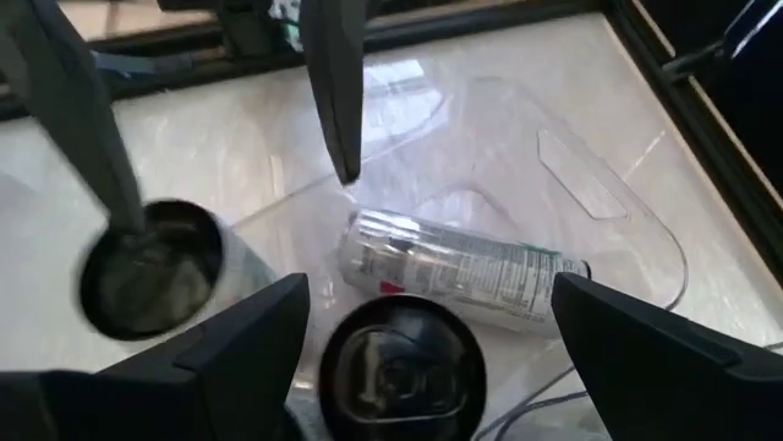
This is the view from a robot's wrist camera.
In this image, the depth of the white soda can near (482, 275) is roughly 0.259 metres.
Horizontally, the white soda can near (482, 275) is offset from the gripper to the right.
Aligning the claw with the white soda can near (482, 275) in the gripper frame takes 0.045 metres to the right and 0.068 metres down.
